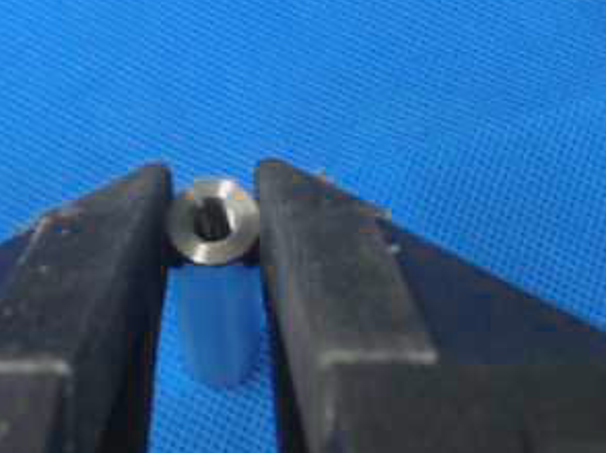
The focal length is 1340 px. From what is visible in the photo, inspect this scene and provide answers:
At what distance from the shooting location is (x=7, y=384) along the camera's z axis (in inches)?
3.20

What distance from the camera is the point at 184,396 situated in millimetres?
197

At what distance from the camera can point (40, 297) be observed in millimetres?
101

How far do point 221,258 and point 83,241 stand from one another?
1.48 inches

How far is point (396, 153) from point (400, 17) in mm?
28

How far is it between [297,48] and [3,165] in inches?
2.12

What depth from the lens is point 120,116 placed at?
0.716ft

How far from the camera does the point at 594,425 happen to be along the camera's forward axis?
80 mm

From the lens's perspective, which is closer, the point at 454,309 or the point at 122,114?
the point at 454,309

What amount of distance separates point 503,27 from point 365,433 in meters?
0.165

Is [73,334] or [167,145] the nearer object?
[73,334]

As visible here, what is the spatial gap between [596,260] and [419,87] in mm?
41

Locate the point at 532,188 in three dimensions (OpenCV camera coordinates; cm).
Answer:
(3.7, -0.6, 21.8)

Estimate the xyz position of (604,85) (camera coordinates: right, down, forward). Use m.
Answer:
(0.051, -0.024, 0.229)

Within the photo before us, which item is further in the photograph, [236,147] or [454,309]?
[236,147]

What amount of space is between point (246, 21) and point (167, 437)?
76 mm

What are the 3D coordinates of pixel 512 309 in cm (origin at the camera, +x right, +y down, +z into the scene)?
(1.5, 0.6, 9.9)

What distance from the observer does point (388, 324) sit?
0.094 m

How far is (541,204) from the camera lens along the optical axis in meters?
0.217

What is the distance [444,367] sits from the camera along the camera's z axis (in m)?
0.085

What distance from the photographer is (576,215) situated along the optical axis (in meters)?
0.216
